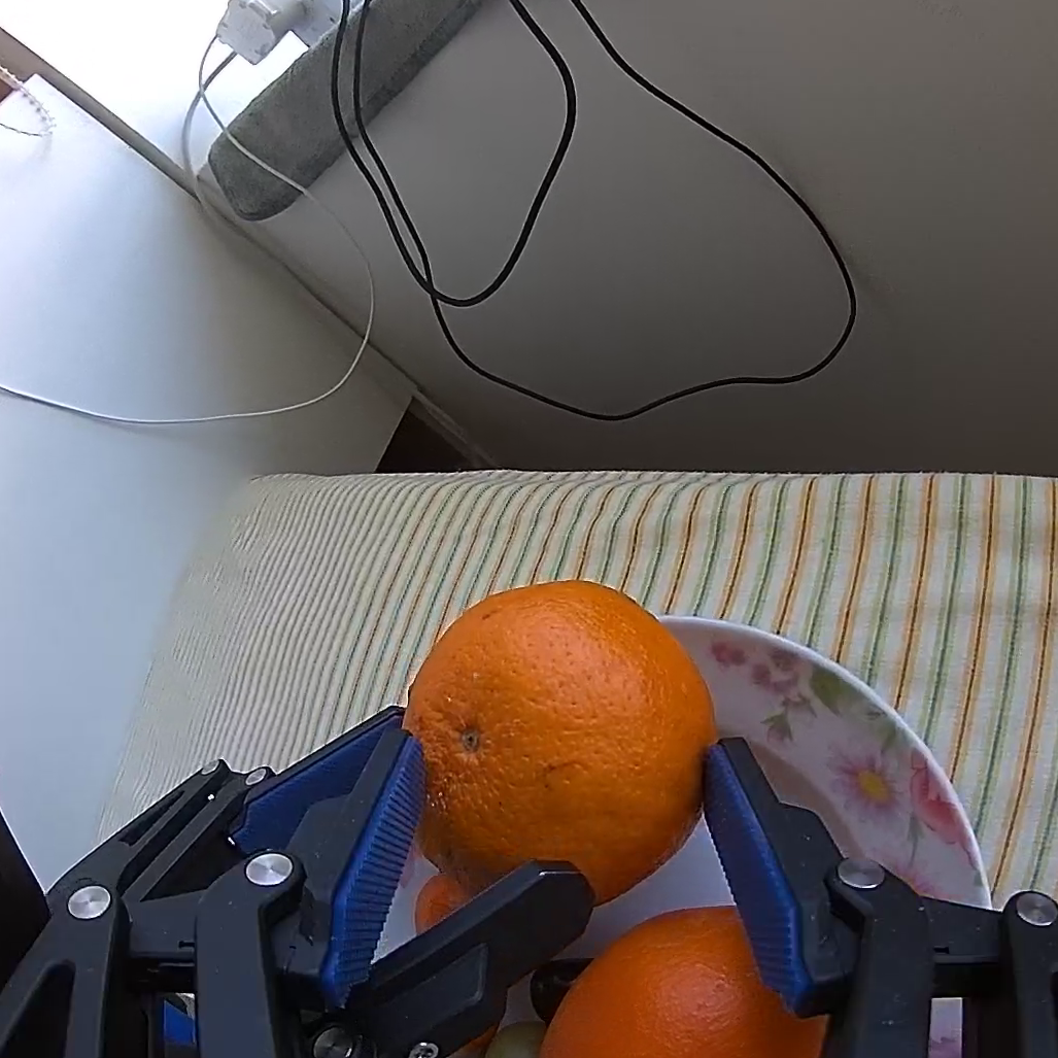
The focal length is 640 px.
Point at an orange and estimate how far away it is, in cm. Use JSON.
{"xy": [561, 719], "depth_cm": 10.8}
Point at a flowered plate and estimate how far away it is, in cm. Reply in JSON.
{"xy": [830, 743], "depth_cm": 12.7}
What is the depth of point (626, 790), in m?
0.11
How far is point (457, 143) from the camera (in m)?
0.29
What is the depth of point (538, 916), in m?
0.09
